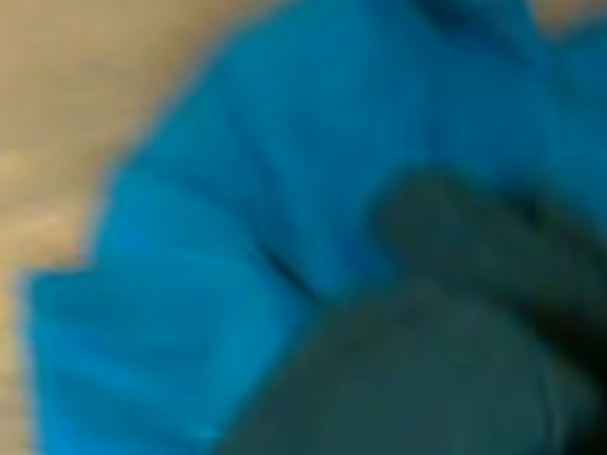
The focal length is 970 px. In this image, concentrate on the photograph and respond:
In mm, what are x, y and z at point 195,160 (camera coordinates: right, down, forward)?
(-43, -26, 383)

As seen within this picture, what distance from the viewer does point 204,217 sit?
37.3 centimetres

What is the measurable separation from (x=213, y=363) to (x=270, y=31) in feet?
0.446

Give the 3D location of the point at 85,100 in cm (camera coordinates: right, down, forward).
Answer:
(-9.2, -5.3, 40.0)

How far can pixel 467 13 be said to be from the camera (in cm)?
43.5

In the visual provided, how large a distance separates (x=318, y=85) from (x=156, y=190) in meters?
0.077

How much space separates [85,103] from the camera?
39.9 cm

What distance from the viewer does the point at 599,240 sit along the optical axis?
41.1 cm

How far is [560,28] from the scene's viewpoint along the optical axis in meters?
0.478

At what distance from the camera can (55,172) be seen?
0.382 m

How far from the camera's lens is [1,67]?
1.300ft

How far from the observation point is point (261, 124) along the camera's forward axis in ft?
1.278

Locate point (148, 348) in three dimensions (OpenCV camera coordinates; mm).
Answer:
(-58, 44, 350)

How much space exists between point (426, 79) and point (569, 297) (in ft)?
0.351

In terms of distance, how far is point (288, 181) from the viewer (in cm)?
38.5
